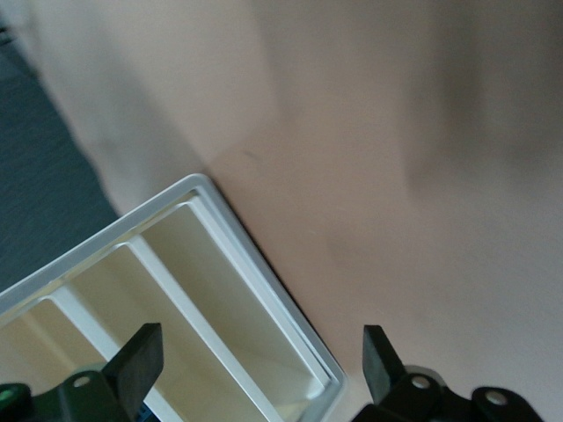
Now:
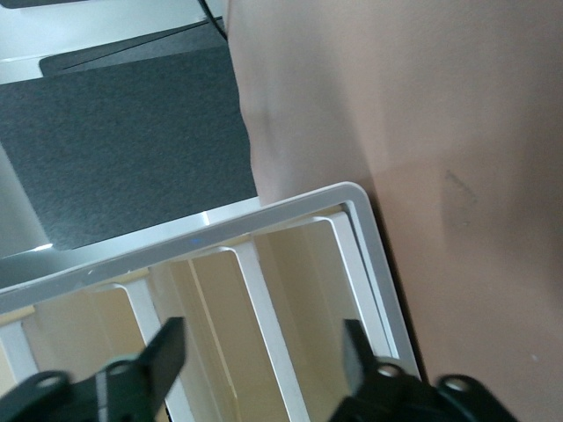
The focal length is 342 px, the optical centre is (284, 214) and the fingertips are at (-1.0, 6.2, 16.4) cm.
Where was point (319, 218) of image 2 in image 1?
[181, 204]
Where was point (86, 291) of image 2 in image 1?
[17, 309]
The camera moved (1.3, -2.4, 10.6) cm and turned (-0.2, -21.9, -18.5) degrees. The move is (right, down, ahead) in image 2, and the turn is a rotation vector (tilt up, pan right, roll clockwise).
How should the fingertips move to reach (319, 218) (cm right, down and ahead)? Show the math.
Match in image 1: (181, 204)
Lens distortion: small
With the camera's turn undone = (181, 204) rotated by (0.2, 21.9, 18.5) degrees = (321, 193)
Parallax in y = 193 - 218 = -25 px
Pixels from centre = 193 - 214 = -21 px
Depth = (focal length × move down - pixels from centre × move ahead) / parallax = (342 × (-2.4) - (-21) × 10.6) / (-25) = (-820.8 - (-222.6)) / (-25) = -598.2 / (-25) = 23.9 cm
Right of the camera = (x - centre x) × depth / focal length = (319 - 284) × 23.9 / 342 = 2.4 cm
Down from the camera = (y - centre y) × depth / focal length = (218 - 214) × 23.9 / 342 = 0.3 cm
From the fingertips = (right, down, depth) - fingertips = (2.4, 0.3, 23.9) - (-1.0, 6.2, 16.4) = (3.4, -5.9, 7.5) cm
Between the fingers? no
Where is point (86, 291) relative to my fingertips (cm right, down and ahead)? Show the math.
Match in image 1: (17, 309)
Lens distortion: small
With the camera's turn undone = (17, 309) rotated by (0.2, 21.9, 18.5) degrees = (172, 236)
Parallax in x = 172 - 86 = 86 px
Pixels from centre = 172 - 284 = -112 px
Depth = (focal length × move right - pixels from centre × move ahead) / parallax = (342 × 1.3 - (-112) × 10.6) / 86 = (444.6 - (-1187.2)) / 86 = 1631.8 / 86 = 19.0 cm
Right of the camera = (x - centre x) × depth / focal length = (86 - 284) × 19.0 / 342 = -11.0 cm
Down from the camera = (y - centre y) × depth / focal length = (291 - 214) × 19.0 / 342 = 4.3 cm
From the fingertips = (right, down, depth) - fingertips = (-11.0, 4.3, 19.0) - (-1.0, 6.2, 16.4) = (-10.0, -1.9, 2.6) cm
Between the fingers? no
